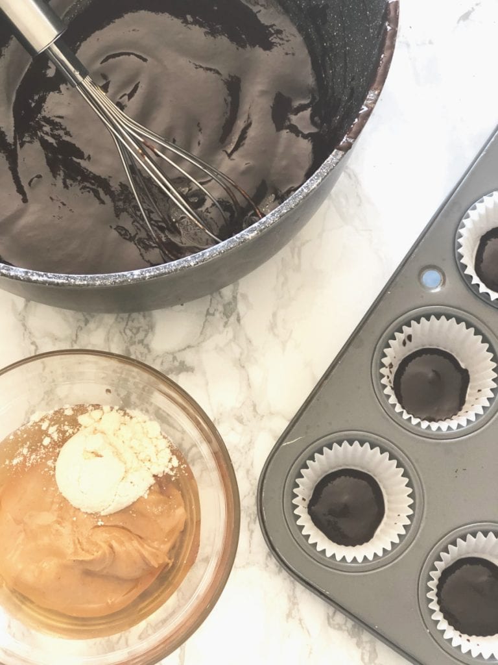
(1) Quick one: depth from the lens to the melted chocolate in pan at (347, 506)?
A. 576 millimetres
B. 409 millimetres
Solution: A.
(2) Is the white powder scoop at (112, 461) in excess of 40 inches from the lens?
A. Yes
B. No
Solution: B.
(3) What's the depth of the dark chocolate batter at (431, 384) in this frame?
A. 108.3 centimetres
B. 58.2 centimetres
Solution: B.
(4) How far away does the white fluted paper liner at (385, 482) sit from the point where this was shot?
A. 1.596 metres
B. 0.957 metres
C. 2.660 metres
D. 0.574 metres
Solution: D.
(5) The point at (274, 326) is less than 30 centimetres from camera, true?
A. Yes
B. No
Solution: B.
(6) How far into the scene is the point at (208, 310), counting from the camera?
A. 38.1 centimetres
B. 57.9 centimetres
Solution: B.
